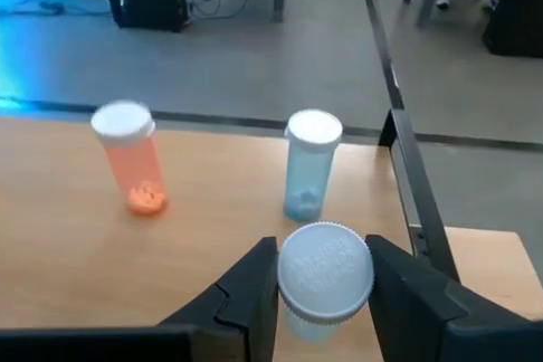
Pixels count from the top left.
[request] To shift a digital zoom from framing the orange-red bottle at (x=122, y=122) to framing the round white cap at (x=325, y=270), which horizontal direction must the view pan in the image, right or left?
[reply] right
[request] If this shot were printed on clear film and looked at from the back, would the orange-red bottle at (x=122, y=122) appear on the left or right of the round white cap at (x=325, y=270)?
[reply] right
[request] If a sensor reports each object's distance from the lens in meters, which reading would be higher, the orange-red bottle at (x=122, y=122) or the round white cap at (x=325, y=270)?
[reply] the orange-red bottle
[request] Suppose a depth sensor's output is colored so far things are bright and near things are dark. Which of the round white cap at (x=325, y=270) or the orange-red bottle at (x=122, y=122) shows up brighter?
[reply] the orange-red bottle
